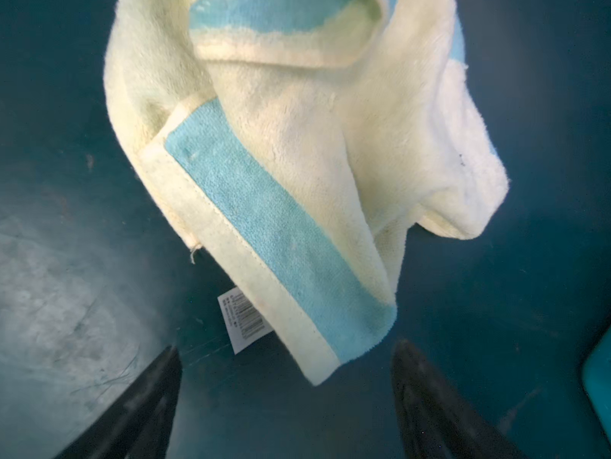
Please say if the white tag seen at <247, 326> is on the left or right of the tool.
left
Tool tip moves 0.63 inches along its heading. Still short of the white tag seen at <247, 326> afterwards? Yes or no?
yes
